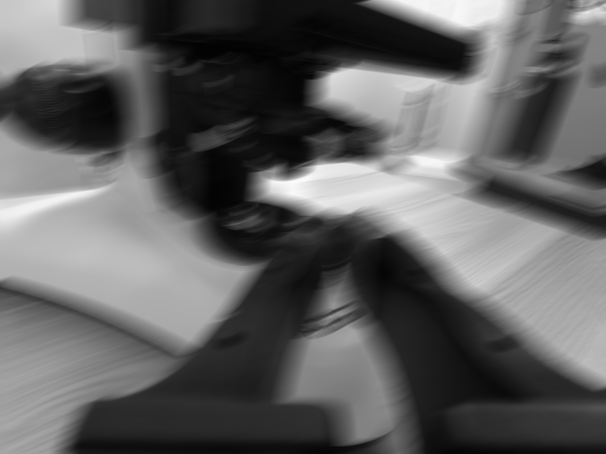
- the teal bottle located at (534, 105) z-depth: 0.90 m.
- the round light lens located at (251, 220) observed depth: 0.20 m.
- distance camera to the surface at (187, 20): 0.11 m.
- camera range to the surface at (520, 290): 0.35 m.
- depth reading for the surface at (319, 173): 0.63 m.
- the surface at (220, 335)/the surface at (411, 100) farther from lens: The surface at (411, 100).
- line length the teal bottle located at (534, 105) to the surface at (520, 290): 0.75 m.
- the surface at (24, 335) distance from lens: 0.22 m.
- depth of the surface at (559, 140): 2.48 m.
